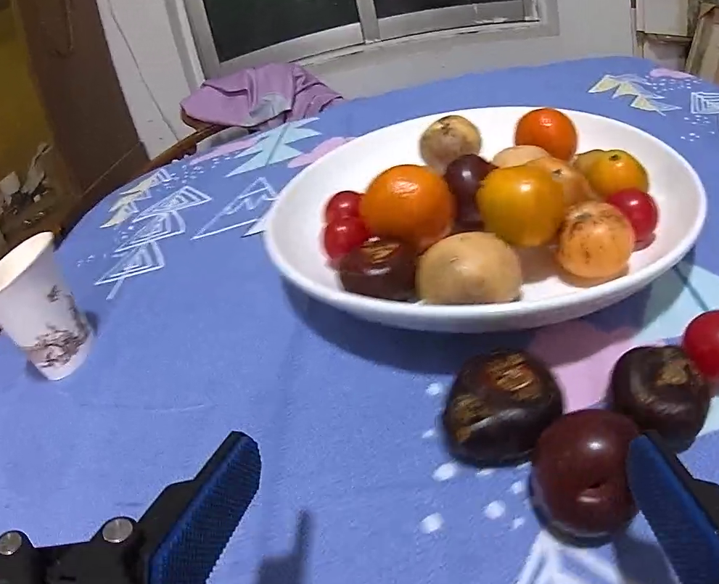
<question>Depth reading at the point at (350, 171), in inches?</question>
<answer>About 12.8 in</answer>
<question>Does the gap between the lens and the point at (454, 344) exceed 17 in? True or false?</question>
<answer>False</answer>
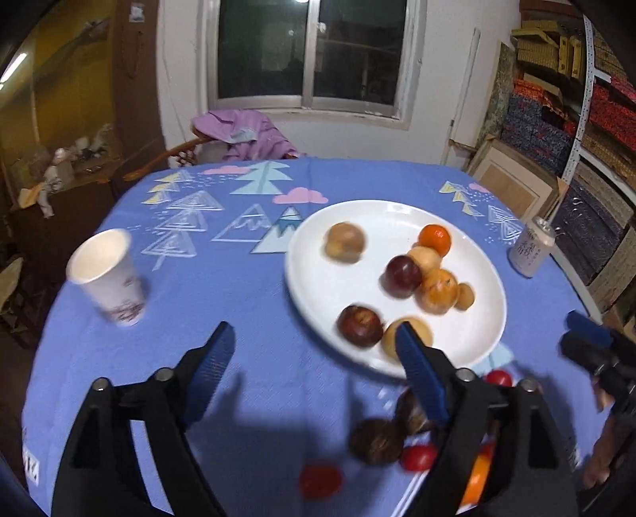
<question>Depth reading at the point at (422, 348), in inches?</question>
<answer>About 3.4 in</answer>
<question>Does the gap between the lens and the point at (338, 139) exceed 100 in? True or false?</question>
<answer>False</answer>
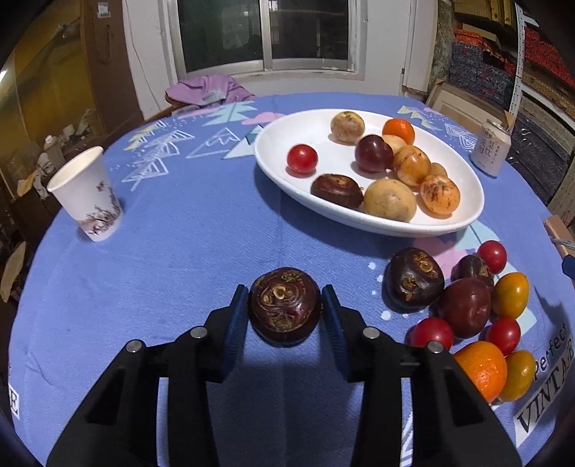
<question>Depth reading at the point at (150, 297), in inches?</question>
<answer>About 5.4 in</answer>
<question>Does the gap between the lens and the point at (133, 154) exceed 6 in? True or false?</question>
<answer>True</answer>
